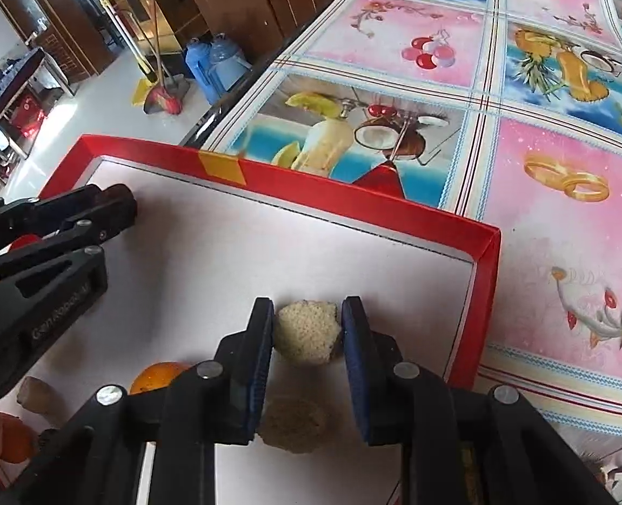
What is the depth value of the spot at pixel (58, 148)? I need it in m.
2.030 meters

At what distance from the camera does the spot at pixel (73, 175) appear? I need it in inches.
7.5 inches

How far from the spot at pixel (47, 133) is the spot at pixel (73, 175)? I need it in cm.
337.2 centimeters

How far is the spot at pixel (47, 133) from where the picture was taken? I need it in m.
2.321 meters

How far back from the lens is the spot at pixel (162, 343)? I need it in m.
0.138 meters

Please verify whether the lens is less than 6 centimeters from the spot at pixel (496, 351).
No

